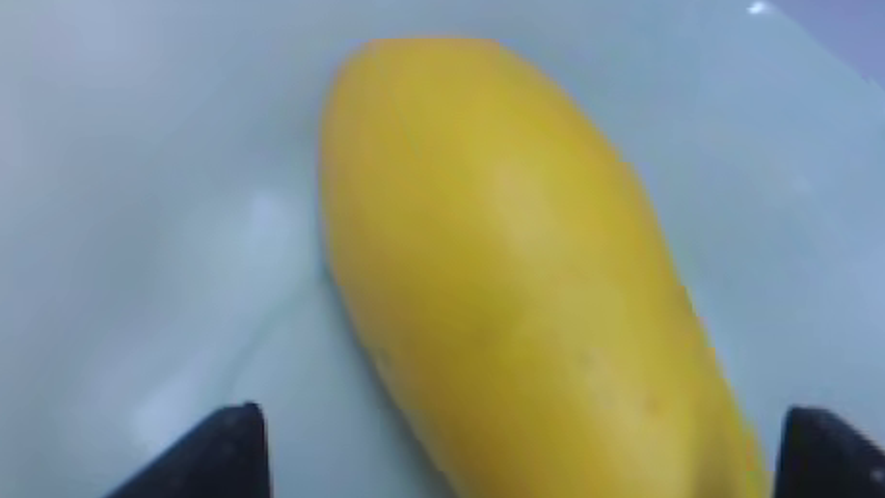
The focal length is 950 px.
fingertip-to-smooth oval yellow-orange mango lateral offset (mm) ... right by 10
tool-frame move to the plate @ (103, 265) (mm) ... left by 69, up by 9, forward by 44
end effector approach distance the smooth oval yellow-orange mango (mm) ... 8
